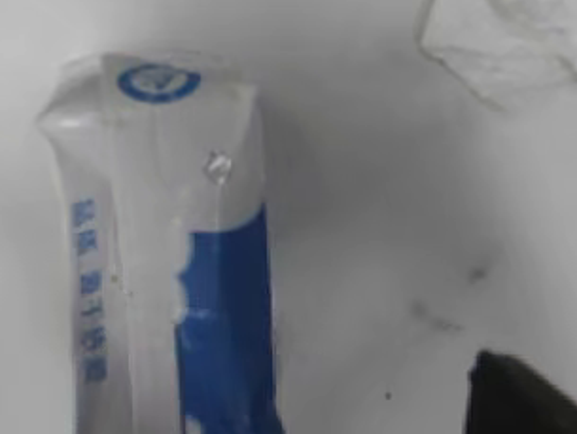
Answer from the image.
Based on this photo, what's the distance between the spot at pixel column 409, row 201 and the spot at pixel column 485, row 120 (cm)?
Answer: About 3.2 cm.
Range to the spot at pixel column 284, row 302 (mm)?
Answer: About 273 mm.
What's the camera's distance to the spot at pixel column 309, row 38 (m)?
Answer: About 0.257 m.
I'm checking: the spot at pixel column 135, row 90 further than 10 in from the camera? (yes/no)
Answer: No.
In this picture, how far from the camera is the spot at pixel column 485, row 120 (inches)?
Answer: About 10.7 in.
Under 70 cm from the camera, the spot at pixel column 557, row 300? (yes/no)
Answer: Yes.
